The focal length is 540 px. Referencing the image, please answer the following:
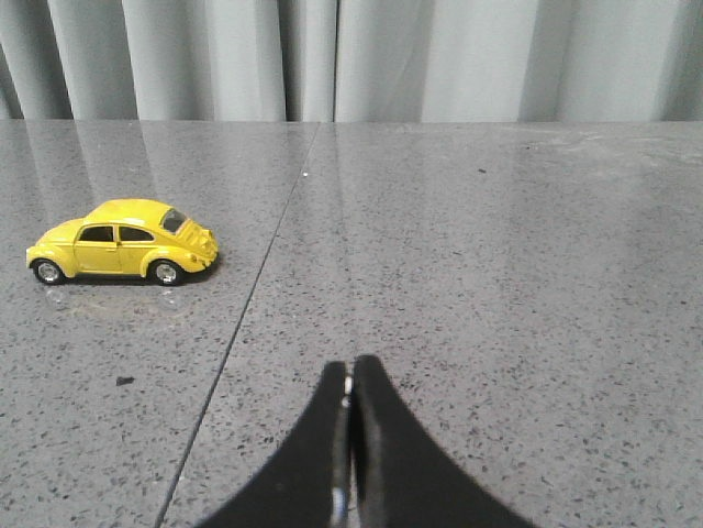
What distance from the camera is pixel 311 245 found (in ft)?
1.192

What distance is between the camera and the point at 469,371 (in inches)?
9.66

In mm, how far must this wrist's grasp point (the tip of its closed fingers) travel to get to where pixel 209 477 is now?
107

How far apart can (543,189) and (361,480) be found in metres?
0.410

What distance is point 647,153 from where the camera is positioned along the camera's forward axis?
1.792ft

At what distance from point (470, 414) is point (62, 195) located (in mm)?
386

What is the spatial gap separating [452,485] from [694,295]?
11.64 inches

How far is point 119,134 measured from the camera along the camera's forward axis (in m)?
0.624

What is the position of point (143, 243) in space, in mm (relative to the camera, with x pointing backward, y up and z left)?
(-309, 4, 116)

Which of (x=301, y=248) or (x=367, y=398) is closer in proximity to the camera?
(x=367, y=398)

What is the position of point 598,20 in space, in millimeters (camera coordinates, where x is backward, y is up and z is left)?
(-626, 264, -286)

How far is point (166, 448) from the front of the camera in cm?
20.7

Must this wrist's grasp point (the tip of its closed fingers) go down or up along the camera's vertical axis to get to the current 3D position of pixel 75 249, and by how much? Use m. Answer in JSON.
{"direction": "up", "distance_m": 0.033}

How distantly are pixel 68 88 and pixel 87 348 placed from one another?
548 millimetres

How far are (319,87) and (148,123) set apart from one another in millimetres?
213

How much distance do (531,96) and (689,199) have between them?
0.276m

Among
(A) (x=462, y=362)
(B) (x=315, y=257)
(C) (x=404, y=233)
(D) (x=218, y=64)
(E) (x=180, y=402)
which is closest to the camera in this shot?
(E) (x=180, y=402)

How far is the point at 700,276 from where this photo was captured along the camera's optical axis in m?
0.321

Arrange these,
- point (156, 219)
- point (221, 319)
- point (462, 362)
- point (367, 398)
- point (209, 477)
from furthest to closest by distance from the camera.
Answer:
1. point (156, 219)
2. point (221, 319)
3. point (462, 362)
4. point (209, 477)
5. point (367, 398)

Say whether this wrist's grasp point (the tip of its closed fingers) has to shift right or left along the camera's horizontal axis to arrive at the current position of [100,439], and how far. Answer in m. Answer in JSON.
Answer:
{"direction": "left", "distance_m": 0.099}

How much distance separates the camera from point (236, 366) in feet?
0.821

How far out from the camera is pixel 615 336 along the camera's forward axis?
0.270 m

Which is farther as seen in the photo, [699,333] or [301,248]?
[301,248]

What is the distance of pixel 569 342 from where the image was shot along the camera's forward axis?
0.264m

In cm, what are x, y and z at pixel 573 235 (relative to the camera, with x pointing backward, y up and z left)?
(-37.4, 1.1, -15.5)

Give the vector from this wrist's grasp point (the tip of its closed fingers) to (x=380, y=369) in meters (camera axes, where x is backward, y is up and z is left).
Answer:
(0.009, 0.009, -0.003)

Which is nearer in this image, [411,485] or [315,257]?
[411,485]
